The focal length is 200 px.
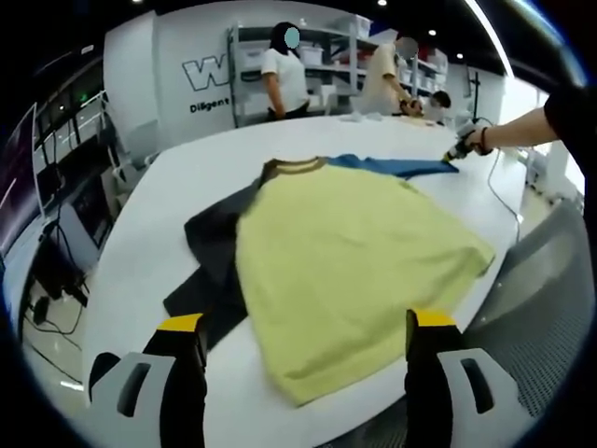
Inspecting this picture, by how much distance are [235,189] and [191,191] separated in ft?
0.38

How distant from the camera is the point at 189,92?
5.862 ft

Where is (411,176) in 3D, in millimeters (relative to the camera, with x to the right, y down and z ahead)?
(255, -110, 408)

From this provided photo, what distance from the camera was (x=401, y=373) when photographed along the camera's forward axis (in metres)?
0.12

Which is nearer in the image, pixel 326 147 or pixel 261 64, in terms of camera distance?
pixel 326 147

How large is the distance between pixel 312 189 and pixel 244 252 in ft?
0.59

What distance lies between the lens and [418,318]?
8.4 centimetres

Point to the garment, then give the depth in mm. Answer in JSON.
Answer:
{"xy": [354, 257], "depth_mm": 226}

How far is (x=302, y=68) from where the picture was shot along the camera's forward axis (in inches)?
51.73

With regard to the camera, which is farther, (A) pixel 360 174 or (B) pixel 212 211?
(A) pixel 360 174

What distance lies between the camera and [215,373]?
12.4cm

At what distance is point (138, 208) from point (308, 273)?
0.44 m

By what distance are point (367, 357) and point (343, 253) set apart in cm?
12.5

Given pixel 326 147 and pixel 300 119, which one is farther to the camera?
pixel 300 119

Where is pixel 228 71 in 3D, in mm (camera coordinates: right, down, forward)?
(-966, -1960, 1858)

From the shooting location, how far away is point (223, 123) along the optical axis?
2.23 m

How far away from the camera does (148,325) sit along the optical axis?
0.497 ft

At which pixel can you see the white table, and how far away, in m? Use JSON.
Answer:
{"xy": [168, 215], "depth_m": 0.324}

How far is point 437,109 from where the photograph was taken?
1.47 metres
